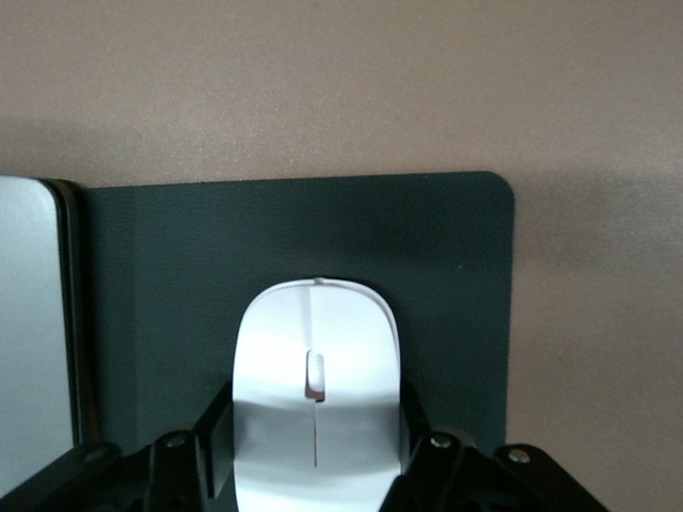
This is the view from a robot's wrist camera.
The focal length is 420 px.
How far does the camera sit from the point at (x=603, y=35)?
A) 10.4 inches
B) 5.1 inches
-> B) 5.1 inches
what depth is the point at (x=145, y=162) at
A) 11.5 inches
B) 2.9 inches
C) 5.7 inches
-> C) 5.7 inches
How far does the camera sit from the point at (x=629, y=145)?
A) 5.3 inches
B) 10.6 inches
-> A) 5.3 inches
